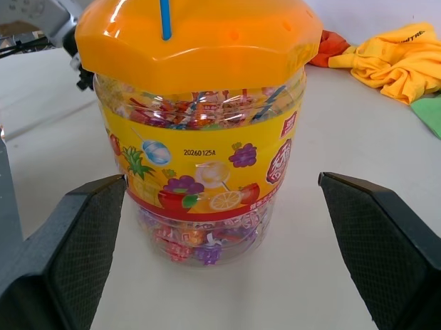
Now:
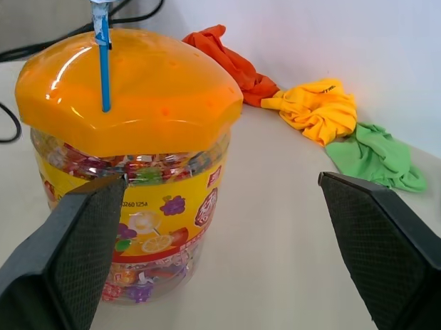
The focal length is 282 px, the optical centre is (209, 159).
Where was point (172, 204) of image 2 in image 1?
[242, 154]
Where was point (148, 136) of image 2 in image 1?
[215, 67]
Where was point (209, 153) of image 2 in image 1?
[283, 94]
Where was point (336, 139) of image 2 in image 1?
[425, 95]
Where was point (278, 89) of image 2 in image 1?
[348, 45]
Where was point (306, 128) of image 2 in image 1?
[386, 85]
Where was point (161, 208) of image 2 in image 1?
[230, 158]
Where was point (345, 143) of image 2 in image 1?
[438, 98]
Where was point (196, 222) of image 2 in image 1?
[268, 179]
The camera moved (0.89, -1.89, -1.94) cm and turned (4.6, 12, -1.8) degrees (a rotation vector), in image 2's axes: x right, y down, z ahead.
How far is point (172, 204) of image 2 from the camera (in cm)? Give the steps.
Match in image 1: (242, 154)
Lens distortion: small
Without the rotation = (242, 154) rotated by (-4.6, -12, 1.8) degrees = (182, 177)
Shift in y = 177 - 204 = -27 px
Pixels from centre = 177 - 159 = 18 px
Depth = (focal length * move down - pixels from centre * move ahead) / shift = (282 * (-1.89) - 18 * (-1.94)) / (-27) = (-532.98 - (-34.92)) / (-27) = -498.06 / (-27) = 18.4 cm
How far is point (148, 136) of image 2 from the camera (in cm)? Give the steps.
Match in image 1: (215, 67)
Lens distortion: small
Without the rotation = (215, 67) rotated by (-4.6, -12, 1.8) degrees = (158, 90)
Shift in y = 90 - 136 = -46 px
Pixels from centre = 90 - 159 = -69 px
Depth = (focal length * move down - pixels from centre * move ahead) / shift = (282 * (-1.89) - (-69) * (-1.94)) / (-46) = (-532.98 - 133.86) / (-46) = -666.84 / (-46) = 14.5 cm
